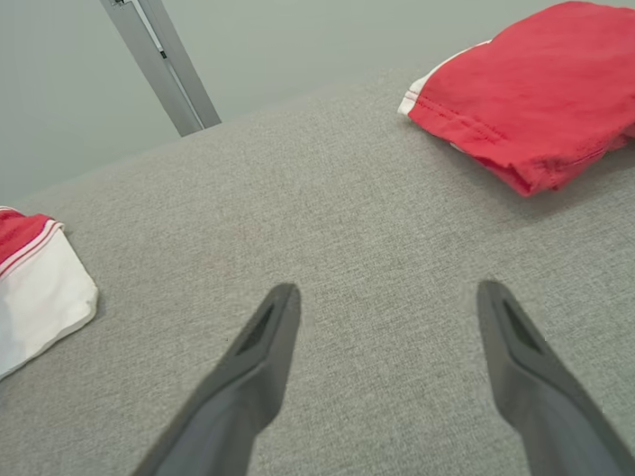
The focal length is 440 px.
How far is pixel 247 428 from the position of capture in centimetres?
7.9

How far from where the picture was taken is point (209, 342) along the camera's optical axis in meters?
0.22

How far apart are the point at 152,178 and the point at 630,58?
335mm

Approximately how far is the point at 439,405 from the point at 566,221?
0.374ft

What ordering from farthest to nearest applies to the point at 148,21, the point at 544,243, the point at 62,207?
the point at 148,21, the point at 62,207, the point at 544,243

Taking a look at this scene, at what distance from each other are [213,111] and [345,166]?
1.622 ft

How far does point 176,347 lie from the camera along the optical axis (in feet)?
0.73

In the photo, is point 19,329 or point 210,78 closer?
point 19,329

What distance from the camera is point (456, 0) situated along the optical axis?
66.8cm

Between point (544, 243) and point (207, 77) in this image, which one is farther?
point (207, 77)

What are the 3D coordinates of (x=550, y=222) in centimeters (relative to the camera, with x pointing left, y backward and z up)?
(-11.6, -20.9, 0.8)

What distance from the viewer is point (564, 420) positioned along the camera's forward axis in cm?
6.7

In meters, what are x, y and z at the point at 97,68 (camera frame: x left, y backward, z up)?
(0.308, -0.666, 0.238)

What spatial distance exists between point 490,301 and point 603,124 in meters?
0.15

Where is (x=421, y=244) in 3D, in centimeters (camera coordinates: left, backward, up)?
(-5.3, -22.3, -0.3)

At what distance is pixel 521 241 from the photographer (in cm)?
20.6

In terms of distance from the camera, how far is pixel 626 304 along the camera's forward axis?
16.7 cm

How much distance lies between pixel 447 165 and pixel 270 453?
18.8 centimetres

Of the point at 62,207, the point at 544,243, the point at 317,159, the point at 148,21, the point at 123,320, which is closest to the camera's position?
the point at 544,243

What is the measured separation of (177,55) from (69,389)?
1.892ft

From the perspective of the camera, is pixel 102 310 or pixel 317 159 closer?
pixel 102 310

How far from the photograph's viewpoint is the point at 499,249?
0.675ft

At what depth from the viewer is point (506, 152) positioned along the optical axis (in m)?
0.21
